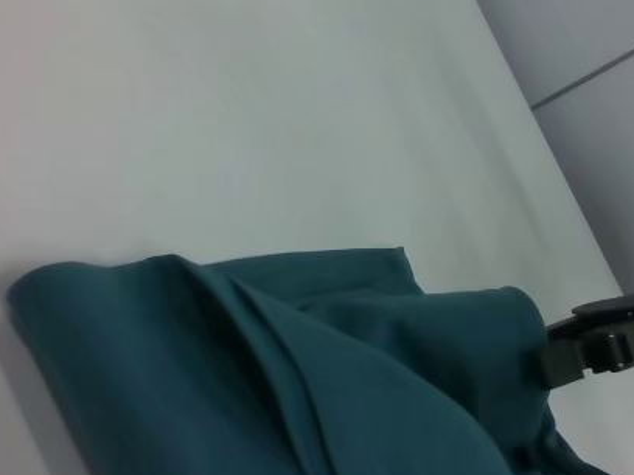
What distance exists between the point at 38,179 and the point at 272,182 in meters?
0.144

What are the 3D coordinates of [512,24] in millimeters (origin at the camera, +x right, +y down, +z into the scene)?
(182, -200, 887)

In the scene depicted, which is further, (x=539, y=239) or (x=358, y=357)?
(x=539, y=239)

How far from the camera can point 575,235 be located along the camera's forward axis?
794mm

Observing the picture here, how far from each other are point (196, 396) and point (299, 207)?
0.163 meters

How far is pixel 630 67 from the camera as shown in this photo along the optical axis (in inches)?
33.07

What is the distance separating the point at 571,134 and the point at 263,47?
17.83 inches

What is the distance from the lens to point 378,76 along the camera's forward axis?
612 mm

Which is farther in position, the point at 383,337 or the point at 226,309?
the point at 383,337

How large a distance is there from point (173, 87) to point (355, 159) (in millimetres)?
143

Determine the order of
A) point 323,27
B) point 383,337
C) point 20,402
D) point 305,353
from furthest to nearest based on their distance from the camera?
point 323,27 > point 383,337 > point 305,353 > point 20,402

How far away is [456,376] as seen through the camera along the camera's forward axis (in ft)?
1.407

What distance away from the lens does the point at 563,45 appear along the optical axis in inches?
34.12

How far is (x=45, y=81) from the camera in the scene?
357 millimetres

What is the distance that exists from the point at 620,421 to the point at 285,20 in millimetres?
376

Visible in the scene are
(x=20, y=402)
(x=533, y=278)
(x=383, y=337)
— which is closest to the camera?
(x=20, y=402)

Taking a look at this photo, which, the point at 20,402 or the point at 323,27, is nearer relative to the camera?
the point at 20,402

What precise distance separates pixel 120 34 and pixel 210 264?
0.110m

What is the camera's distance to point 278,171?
0.462m

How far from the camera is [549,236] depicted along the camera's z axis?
741 mm

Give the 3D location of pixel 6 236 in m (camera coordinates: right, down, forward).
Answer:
(-0.101, 0.000, 0.309)

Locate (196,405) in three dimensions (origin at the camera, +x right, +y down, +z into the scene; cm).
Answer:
(-4.0, 5.6, 31.4)

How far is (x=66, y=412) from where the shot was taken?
0.297 metres
